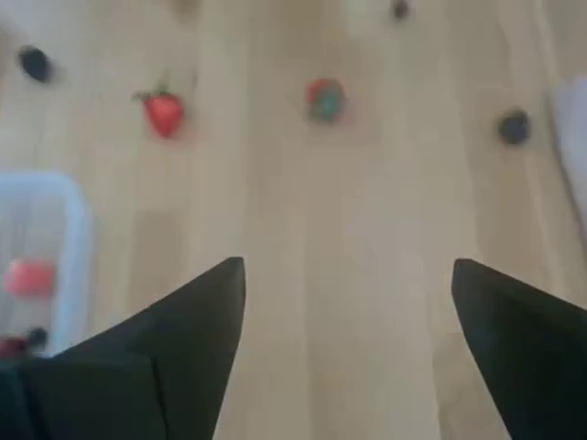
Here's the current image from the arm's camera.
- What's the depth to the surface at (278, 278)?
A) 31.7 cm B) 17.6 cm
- A
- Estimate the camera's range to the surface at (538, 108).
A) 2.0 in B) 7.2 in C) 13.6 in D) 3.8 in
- C
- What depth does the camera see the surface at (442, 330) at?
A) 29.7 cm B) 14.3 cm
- A
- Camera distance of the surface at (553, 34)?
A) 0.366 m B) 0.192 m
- A
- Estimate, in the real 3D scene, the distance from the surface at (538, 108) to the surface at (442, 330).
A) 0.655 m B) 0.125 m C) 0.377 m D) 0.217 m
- D
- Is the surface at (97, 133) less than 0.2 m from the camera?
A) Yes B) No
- B
